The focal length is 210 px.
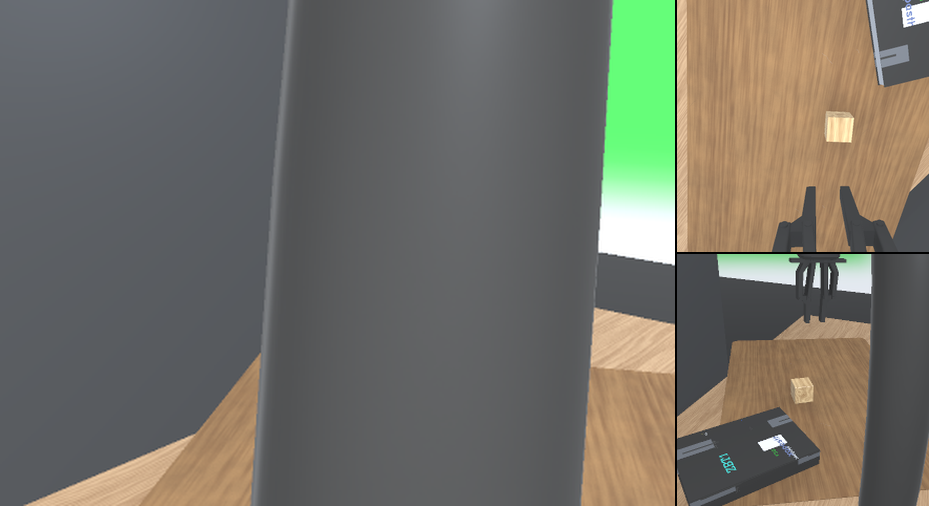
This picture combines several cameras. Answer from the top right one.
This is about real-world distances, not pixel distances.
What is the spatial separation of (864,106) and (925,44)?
0.108 m

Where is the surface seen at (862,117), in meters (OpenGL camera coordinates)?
(0.090, 0.012, -0.302)

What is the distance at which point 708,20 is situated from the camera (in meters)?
0.271

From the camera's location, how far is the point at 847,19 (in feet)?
0.867

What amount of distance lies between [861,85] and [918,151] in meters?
0.144

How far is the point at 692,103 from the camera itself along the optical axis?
30.4 centimetres

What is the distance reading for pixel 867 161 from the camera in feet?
1.060

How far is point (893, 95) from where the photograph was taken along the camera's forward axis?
291 millimetres

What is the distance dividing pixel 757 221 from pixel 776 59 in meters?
0.273

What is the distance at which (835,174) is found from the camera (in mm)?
331

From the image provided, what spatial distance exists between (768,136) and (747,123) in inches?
1.44

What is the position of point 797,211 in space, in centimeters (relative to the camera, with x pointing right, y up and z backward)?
(-0.8, -14.7, -35.5)

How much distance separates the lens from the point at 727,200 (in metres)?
0.351

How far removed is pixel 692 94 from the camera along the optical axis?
300mm

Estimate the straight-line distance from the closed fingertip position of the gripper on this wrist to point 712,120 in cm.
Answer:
21.5

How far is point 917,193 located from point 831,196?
0.552 m

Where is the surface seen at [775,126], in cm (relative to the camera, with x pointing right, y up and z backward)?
(-4.0, -0.1, -31.0)

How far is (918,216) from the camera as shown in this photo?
2.193 feet

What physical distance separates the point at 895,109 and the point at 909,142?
6.0 centimetres
